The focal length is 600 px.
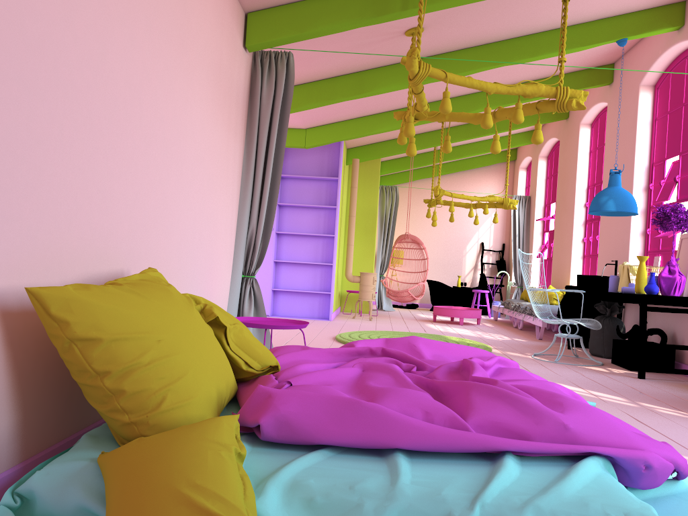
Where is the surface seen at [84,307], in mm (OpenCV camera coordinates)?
(-856, 140, 1965)

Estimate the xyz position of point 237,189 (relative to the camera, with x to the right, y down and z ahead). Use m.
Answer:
(-0.90, -0.64, 5.06)

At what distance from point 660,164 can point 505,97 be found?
7.79 ft

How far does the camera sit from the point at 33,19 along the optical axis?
2.05 m

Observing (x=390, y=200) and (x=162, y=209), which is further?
(x=390, y=200)

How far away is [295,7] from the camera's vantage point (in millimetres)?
4898

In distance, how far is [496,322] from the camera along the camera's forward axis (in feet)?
38.3

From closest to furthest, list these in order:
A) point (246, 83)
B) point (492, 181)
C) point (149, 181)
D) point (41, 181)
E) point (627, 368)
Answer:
point (41, 181) < point (149, 181) < point (246, 83) < point (627, 368) < point (492, 181)

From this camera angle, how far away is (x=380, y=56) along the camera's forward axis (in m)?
6.56

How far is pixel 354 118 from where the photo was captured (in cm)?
894

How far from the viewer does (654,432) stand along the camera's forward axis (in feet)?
12.0

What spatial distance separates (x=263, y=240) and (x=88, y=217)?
2787mm

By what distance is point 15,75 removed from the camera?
1.97m

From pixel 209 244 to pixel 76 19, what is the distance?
7.09 feet

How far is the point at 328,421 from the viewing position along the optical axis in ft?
6.92

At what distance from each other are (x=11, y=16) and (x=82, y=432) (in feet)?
5.42

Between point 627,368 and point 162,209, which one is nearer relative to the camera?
point 162,209

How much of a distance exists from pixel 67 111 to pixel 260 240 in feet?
9.53

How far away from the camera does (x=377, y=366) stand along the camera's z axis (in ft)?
9.26

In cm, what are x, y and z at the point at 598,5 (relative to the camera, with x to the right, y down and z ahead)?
(271, -275, 633)

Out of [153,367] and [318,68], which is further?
[318,68]

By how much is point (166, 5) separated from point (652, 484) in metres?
3.28

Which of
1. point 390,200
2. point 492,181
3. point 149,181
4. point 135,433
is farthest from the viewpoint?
point 492,181
